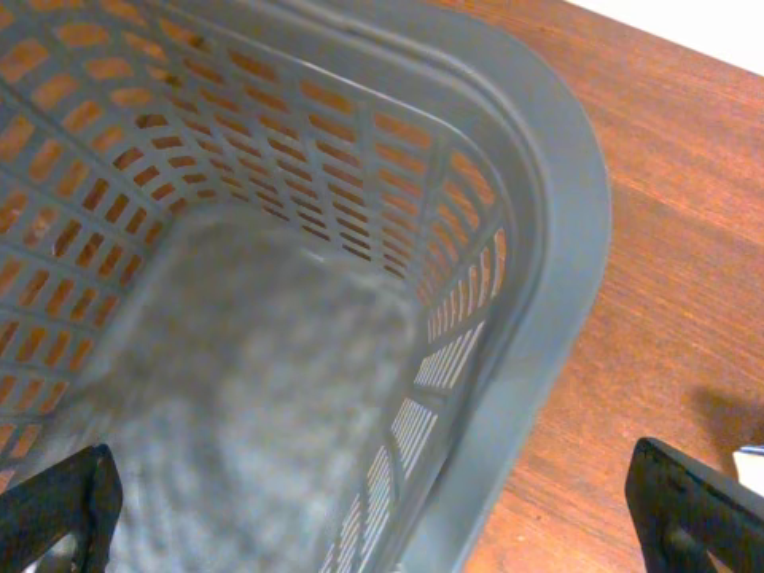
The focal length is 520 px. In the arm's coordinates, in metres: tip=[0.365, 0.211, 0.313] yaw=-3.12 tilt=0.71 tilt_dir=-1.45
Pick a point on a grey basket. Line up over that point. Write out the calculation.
Grey basket: pixel (80, 118)
Spot straight below the gripper: (411, 431)
Offset right in the picture: about -0.196 m
Offset up in the picture: about 0.185 m
Picture right, in the arm's axes = (cos(yaw), sin(yaw)) = (cos(-3.12), sin(-3.12)) = (-1.000, -0.022)
Picture up, in the arm's axes = (-sin(yaw), cos(yaw)) = (0.022, -1.000)
Move = offset right * picture right + offset up * picture up = -0.196 * (-1.000, -0.022) + 0.185 * (0.022, -1.000) = (0.200, -0.181) m
Target = tip + move = (0.365, 0.211) + (0.200, -0.181) = (0.565, 0.030) m
Distance to move = sqrt(0.200^2 + (-0.181)^2) = 0.270 m
Already lined up (within 0.02 m)? 0.270 >= 0.02, so no
